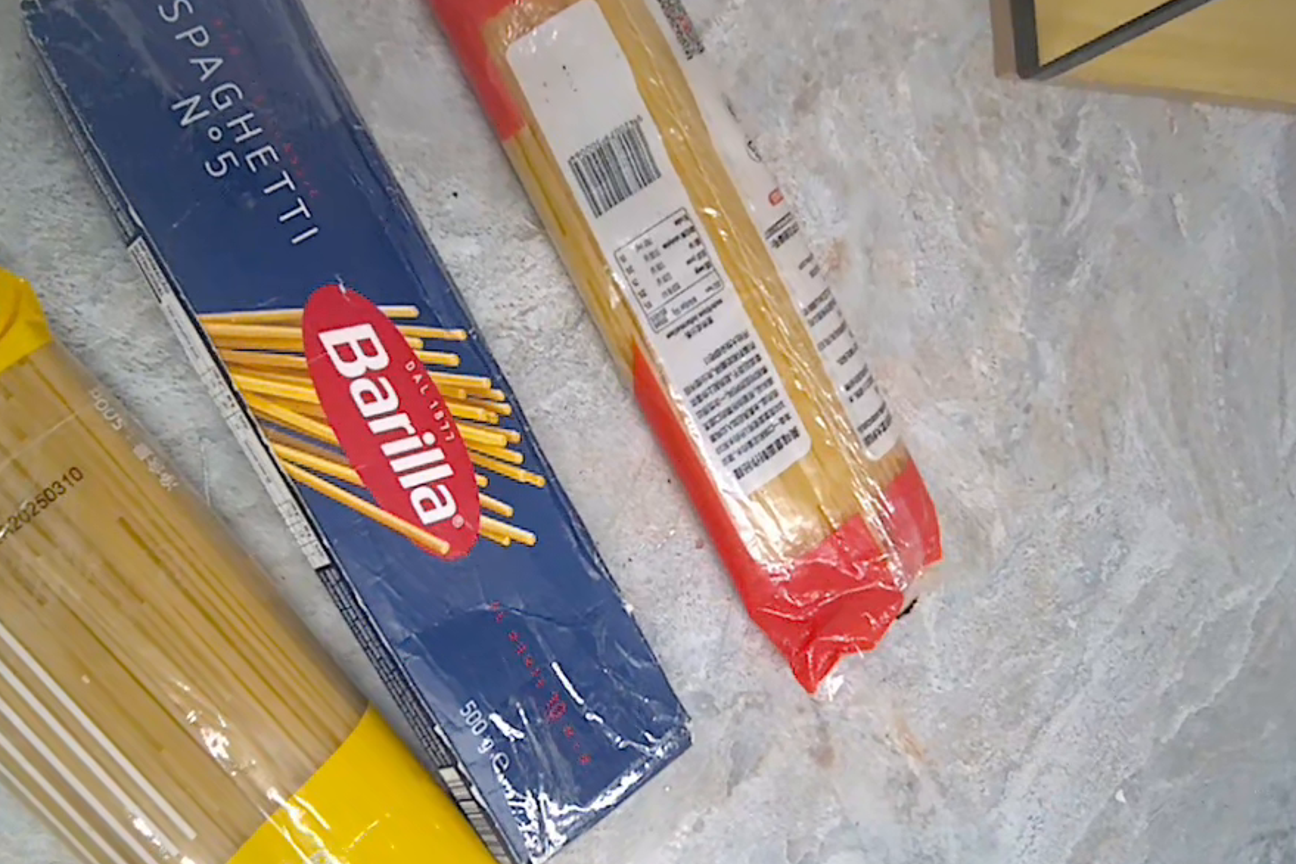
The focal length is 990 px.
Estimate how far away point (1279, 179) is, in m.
0.55
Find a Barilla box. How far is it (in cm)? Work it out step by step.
Location: (277, 244)
Opposite edges: (247, 450), (475, 326)
Size in pixels = sqrt((475 - 247)^2 + (450 - 326)^2) = 260 px
Actual size: about 7.5 cm
Distance from the camera = focal length * actual size / size in pixels = 990 * 7.5 / 260 = 28.6 cm
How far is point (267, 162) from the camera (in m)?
0.28
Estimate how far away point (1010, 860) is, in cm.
43.4
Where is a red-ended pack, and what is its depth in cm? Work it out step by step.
Location: (680, 238)
Opposite edges: (587, 300), (785, 195)
Size in pixels = sqrt((785 - 587)^2 + (300 - 195)^2) = 224 px
Actual size: about 8.4 cm
Distance from the camera = focal length * actual size / size in pixels = 990 * 8.4 / 224 = 37.1 cm
